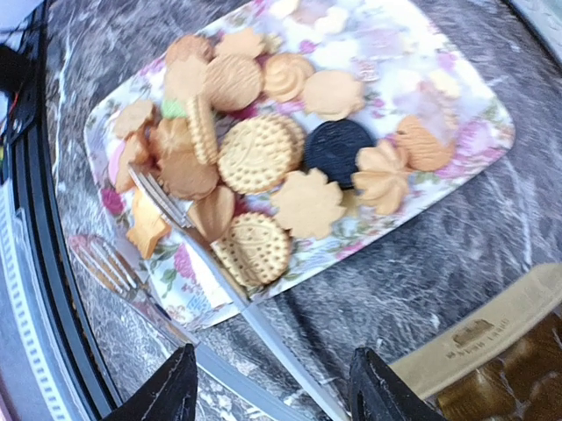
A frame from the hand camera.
<question>teleop here, will the cookie fit between the pads at 9 cm open?
1. No 2. Yes</question>
<answer>2.</answer>
<question>What's the distance from my viewpoint to the floral tray?
1. 30.3 cm 2. 17.1 cm</question>
<answer>2.</answer>
<question>Report the point-to-point distance between the cookie near (255, 153) and the floral tray near (479, 132).
1. 32.8 cm 2. 15.6 cm 3. 68.9 cm 4. 7.4 cm</question>
<answer>2.</answer>
